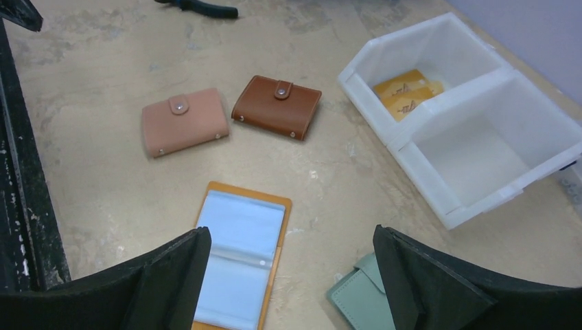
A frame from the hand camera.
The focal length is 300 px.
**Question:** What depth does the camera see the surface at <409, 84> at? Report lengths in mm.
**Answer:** 446

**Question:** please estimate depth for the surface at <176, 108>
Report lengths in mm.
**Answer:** 392

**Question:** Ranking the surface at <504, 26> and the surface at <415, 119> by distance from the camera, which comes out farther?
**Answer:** surface at <504, 26>

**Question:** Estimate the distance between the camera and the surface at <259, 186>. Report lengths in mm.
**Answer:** 372

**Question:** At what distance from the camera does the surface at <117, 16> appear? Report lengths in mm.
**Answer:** 511

